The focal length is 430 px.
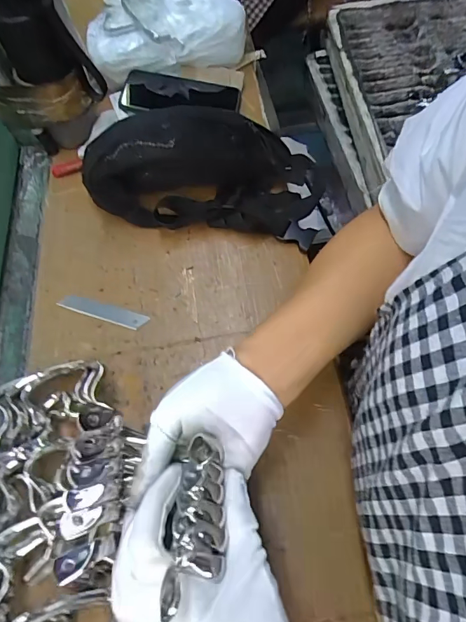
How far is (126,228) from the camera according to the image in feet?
1.705

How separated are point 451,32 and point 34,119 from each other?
0.805 meters

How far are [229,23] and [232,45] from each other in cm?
2.9

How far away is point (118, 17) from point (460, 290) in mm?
619

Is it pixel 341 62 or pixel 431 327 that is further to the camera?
pixel 341 62

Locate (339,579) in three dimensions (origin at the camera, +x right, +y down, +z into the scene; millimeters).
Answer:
(85, 212, 359)

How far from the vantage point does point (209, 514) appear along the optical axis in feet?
0.894

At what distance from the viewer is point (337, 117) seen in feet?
2.746

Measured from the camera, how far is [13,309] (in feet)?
1.567

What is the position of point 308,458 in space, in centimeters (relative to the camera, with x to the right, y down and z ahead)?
(6.9, 13.3, 40.2)

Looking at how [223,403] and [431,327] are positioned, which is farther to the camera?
[223,403]

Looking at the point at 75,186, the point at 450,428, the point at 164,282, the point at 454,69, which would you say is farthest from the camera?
the point at 454,69

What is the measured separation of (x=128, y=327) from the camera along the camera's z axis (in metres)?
0.461

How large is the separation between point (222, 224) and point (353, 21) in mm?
651

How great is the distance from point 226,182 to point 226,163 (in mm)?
26

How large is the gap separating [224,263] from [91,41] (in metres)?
0.400

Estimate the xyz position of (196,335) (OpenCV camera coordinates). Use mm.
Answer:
(-38, 25, 452)

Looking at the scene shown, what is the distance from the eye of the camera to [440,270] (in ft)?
0.748

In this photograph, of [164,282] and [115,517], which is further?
[164,282]

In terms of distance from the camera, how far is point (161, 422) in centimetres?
30.2

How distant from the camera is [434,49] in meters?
0.787

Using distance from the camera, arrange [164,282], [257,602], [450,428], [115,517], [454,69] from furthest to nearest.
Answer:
[454,69], [164,282], [115,517], [257,602], [450,428]

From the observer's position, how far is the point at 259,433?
31.1cm
